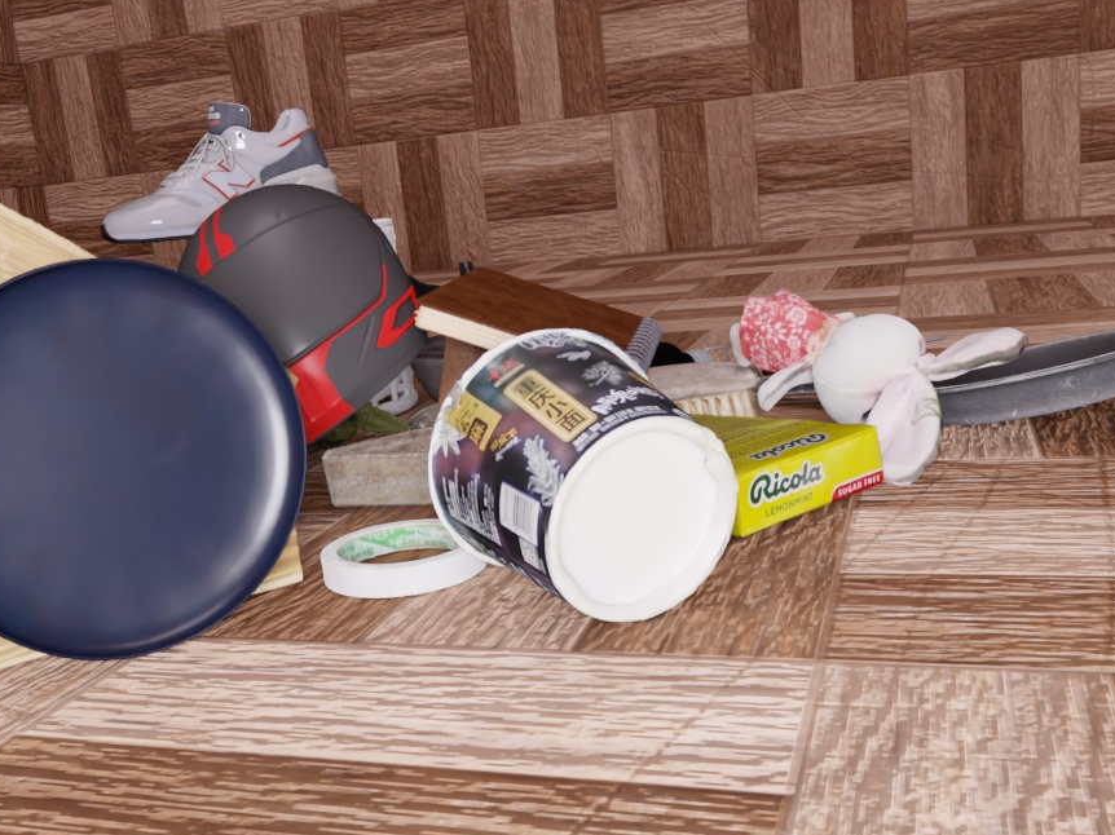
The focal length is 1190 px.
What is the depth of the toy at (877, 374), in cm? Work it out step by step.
Opposite edges: (744, 305), (1022, 350)
Real size parallel to the image plane ≈ 19.4 cm
Size in pixels = √((1022 − 744)² + (350 − 305)²) = 282 px
Depth = focal length × real size ÷ size in pixels = 1190 × 19.4 ÷ 282 = 81.9 cm
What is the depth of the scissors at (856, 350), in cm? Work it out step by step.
Opposite edges: (794, 358), (936, 356)
Real size parallel to the image plane ≈ 12.3 cm
Size in pixels = √((936 − 794)² + (358 − 356)²) = 142 px
Depth = focal length × real size ÷ size in pixels = 1190 × 12.3 ÷ 142 = 103.1 cm
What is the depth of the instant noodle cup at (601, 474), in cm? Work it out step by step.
Opposite edges: (444, 398), (725, 551)
Real size parallel to the image plane ≈ 16.1 cm
Size in pixels = √((725 − 444)² + (551 − 398)²) = 320 px
Depth = focal length × real size ÷ size in pixels = 1190 × 16.1 ÷ 320 = 59.9 cm
